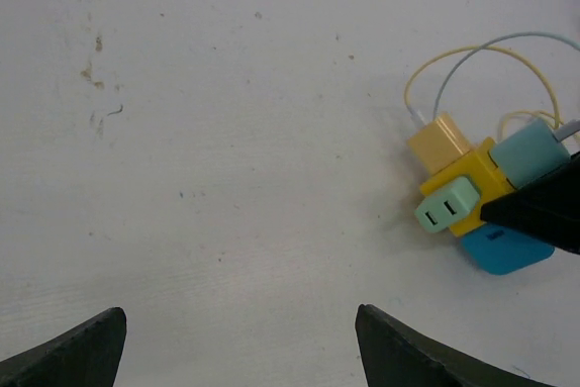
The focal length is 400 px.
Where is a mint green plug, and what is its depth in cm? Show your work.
Pixel: (451, 204)
Edge pixels: (438, 190), (457, 221)
Apparent size = sqrt((457 - 438)^2 + (221 - 190)^2) = 36 px
Real size: about 3.0 cm
Depth = focal length * real size / apparent size = 400 * 3.0 / 36 = 33.3 cm
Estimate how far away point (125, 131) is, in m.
0.329
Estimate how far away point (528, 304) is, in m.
0.409
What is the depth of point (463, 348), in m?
0.372
